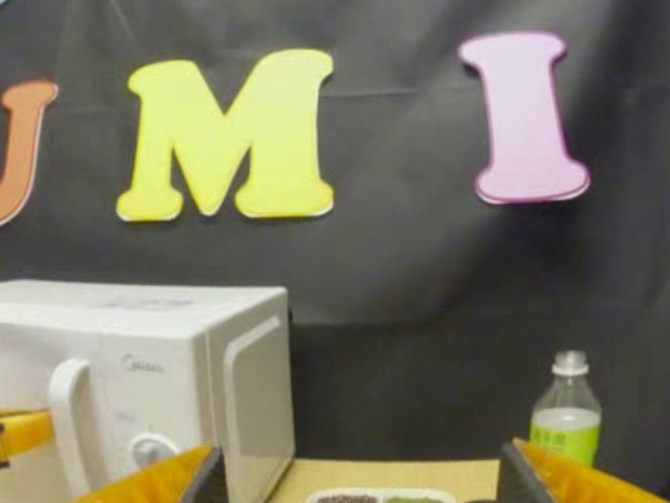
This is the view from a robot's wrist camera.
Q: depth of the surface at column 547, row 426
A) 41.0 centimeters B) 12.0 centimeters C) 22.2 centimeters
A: A
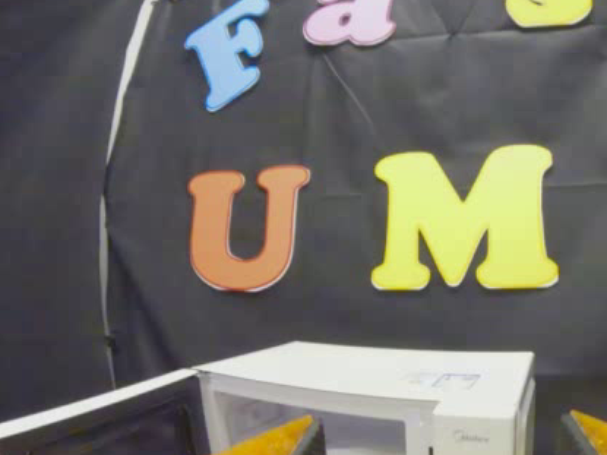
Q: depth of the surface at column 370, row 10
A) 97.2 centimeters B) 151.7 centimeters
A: A
